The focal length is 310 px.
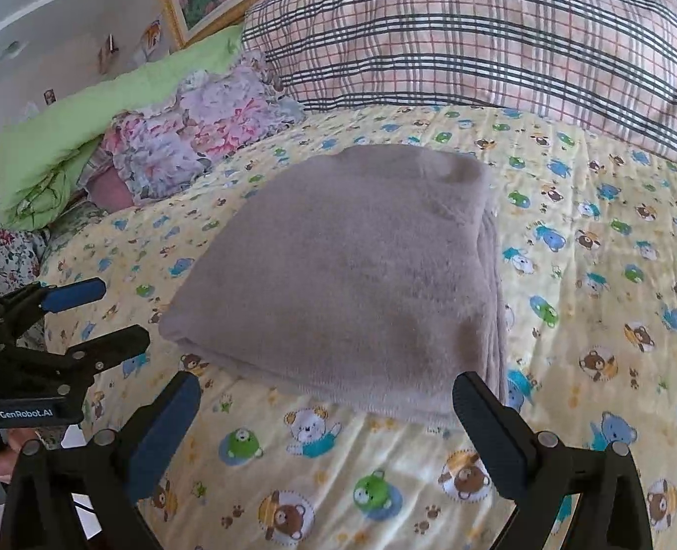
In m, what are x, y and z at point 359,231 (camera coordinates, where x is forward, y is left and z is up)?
(0.215, -0.015, 0.031)

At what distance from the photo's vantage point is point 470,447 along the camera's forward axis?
135mm

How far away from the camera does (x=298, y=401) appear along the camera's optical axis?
17.4 centimetres

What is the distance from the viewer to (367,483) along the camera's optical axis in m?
0.130

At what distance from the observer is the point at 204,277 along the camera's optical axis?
21.5 centimetres

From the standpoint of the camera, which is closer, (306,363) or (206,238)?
(306,363)

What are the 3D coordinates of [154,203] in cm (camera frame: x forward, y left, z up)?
(52.5, 36.8, 14.8)

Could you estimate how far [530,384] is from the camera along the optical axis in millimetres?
155

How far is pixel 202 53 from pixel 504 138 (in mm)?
669

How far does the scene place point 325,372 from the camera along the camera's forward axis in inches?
6.13

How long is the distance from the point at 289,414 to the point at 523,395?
5.66 inches

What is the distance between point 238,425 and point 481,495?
0.146 metres

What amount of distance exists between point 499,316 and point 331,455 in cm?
13.2

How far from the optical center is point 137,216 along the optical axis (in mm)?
491

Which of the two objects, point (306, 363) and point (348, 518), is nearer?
point (348, 518)

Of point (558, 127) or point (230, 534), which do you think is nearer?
point (230, 534)

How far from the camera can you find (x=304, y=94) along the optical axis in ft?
1.939

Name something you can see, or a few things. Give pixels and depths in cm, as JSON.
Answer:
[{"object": "green blanket", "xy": [96, 122], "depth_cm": 39.9}]
